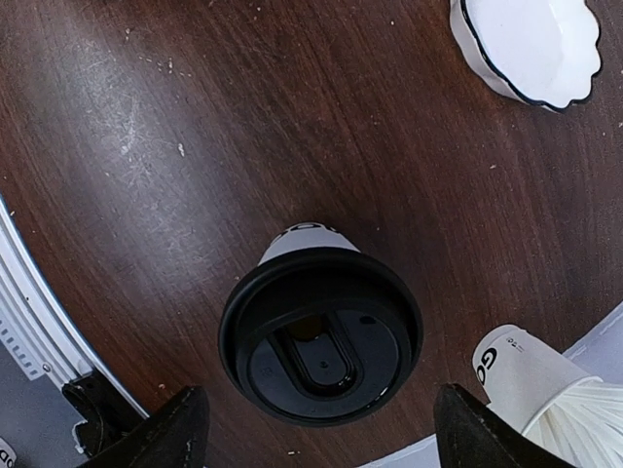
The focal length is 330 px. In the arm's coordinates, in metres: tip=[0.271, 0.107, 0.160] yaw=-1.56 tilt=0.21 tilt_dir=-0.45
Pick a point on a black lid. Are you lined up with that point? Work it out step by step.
Black lid: pixel (321, 333)
Spot straight below the gripper: (313, 355)
Gap right in the image ≈ 0.003 m
Gap up in the image ≈ 0.009 m
Image right, in the arm's axes = (cos(yaw), sin(yaw)) = (cos(-1.56), sin(-1.56)) = (0.011, -1.000)
Image up, in the arm's axes = (-sin(yaw), cos(yaw)) = (1.000, 0.011)
Move = gap right · image right + gap up · image up = 0.003 · (0.011, -1.000) + 0.009 · (1.000, 0.011) = (0.009, -0.003) m
New position = tip + move = (0.271, 0.107) + (0.009, -0.003) = (0.280, 0.104) m
Distance to move = √(0.009² + (-0.003)²) = 0.009 m
Lined up (within 0.02 m)? 0.009 < 0.02, so yes
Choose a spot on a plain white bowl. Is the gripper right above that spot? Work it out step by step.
Plain white bowl: pixel (531, 49)
Spot straight below the gripper: (313, 355)
Gap right in the image ≈ 0.186 m
Gap up in the image ≈ 0.167 m
Image right, in the arm's axes = (cos(yaw), sin(yaw)) = (cos(-1.56), sin(-1.56)) = (0.011, -1.000)
Image up, in the arm's axes = (-sin(yaw), cos(yaw)) = (1.000, 0.011)
Move = gap right · image right + gap up · image up = 0.186 · (0.011, -1.000) + 0.167 · (1.000, 0.011) = (0.169, -0.184) m
New position = tip + move = (0.271, 0.107) + (0.169, -0.184) = (0.440, -0.077) m
Distance to move = √(0.169² + (-0.184)²) = 0.250 m
Lined up (within 0.02 m)? 0.250 ≥ 0.02, so no
